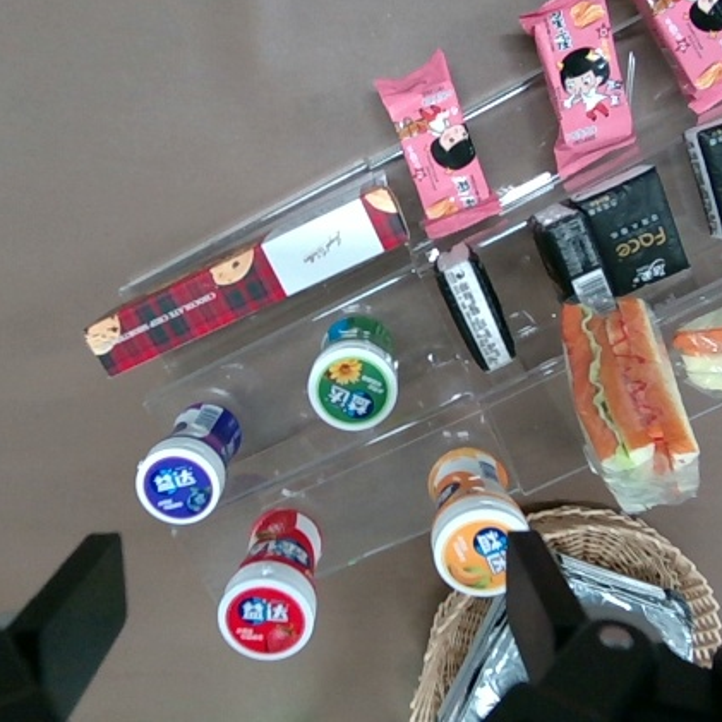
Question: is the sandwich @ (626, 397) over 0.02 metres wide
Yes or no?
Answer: Yes

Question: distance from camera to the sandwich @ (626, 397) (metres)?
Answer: Roughly 0.341 metres

